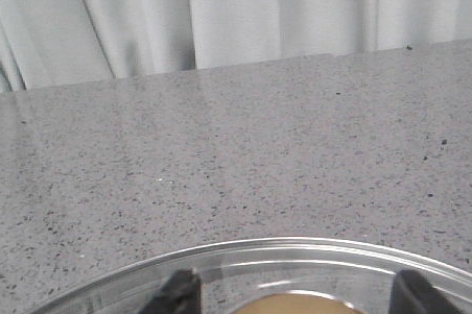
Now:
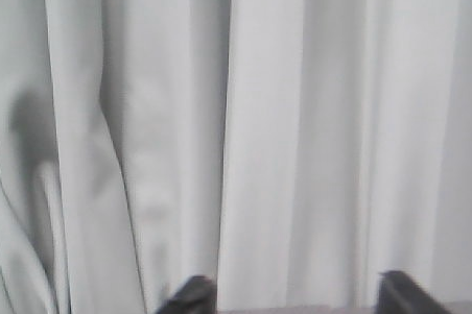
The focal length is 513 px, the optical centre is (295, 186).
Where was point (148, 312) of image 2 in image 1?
[117, 76]
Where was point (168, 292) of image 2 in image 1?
[137, 52]
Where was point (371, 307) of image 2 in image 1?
[384, 50]
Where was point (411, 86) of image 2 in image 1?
out of view
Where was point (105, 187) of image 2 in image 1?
out of view
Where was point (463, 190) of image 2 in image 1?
out of view
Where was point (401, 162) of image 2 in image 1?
out of view
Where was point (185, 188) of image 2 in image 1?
out of view
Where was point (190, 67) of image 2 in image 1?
out of view
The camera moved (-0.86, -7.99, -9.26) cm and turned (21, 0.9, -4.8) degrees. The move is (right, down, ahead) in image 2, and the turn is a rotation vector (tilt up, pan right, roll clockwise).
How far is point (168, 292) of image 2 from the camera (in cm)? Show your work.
In image 1: (137, 52)
Lens distortion: small
Corrected for the turn = (137, 52) rotated by (-21, -0.9, 4.8) degrees = (137, 230)
Parallax in y = 230 - 292 = -62 px
Pixels from centre = 230 - 186 = 44 px
Depth = (focal length · move down - pixels from centre · move ahead) / parallax = (513 · (-7.99) - 44 · (-9.26)) / (-62) = (-4098.87 - (-407.44)) / (-62) = -3691.43 / (-62) = 59.5 cm
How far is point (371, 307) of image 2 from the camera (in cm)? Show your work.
In image 1: (384, 50)
Lens distortion: small
Corrected for the turn = (384, 50) rotated by (-21, -0.9, 4.8) degrees = (376, 249)
Parallax in y = 249 - 307 = -58 px
Pixels from centre = 249 - 186 = 63 px
Depth = (focal length · move down - pixels from centre · move ahead) / parallax = (513 · (-7.99) - 63 · (-9.26)) / (-58) = (-4098.87 - (-583.38)) / (-58) = -3515.49 / (-58) = 60.6 cm
